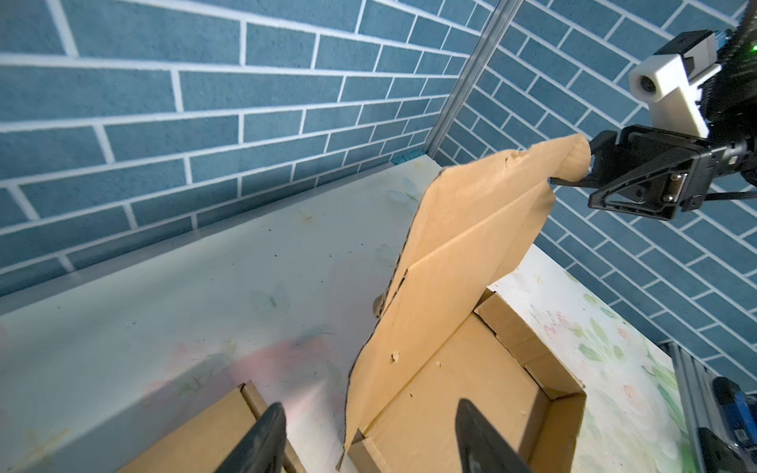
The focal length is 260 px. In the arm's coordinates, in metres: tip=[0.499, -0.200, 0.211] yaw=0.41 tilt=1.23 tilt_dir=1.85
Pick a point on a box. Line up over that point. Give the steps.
Box: at (442, 352)
Spot straight below the gripper: below the image
Offset right in the image ≈ 0.184 m
Offset up in the image ≈ 0.132 m
Image right, in the arm's axes = (cos(yaw), sin(yaw)) = (cos(0.41), sin(0.41)) = (0.917, 0.399)
Image up, in the arm's axes = (-sin(yaw), cos(yaw)) = (-0.399, 0.917)
Move = offset right * image right + offset up * image up = 0.184 * (0.917, 0.399) + 0.132 * (-0.399, 0.917) = (0.116, 0.194) m
Goal = tip + move = (0.499, -0.200) + (0.116, 0.194) = (0.615, -0.006) m
Distance to move = sqrt(0.116^2 + 0.194^2) = 0.226 m
Lined up before moving (within 0.02 m)? 0.226 >= 0.02, so no
